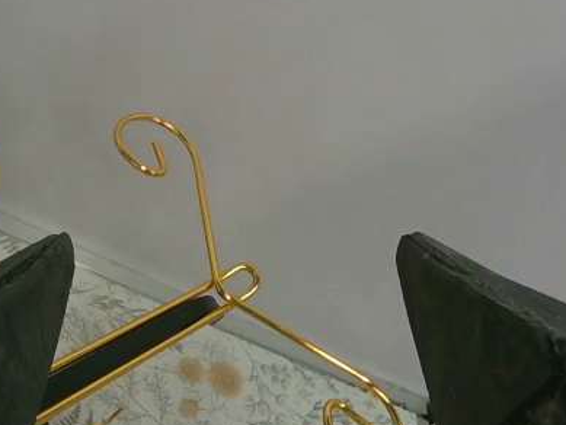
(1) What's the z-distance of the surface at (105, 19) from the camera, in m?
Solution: about 0.429 metres
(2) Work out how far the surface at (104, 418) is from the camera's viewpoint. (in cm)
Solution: about 51.2 centimetres
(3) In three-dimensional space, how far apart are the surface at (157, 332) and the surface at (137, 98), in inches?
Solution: about 10.6 inches
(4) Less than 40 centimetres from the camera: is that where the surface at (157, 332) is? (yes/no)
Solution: yes
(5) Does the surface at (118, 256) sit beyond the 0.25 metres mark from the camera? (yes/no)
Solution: yes
